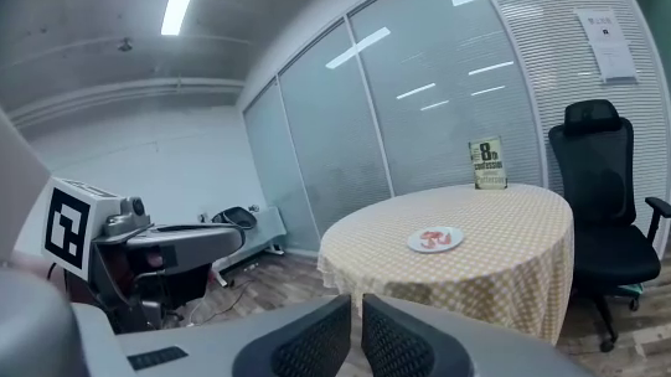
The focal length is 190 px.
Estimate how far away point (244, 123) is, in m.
2.56
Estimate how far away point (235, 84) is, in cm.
220.3
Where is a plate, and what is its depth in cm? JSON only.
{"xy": [435, 239], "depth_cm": 47.4}
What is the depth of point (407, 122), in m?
1.27
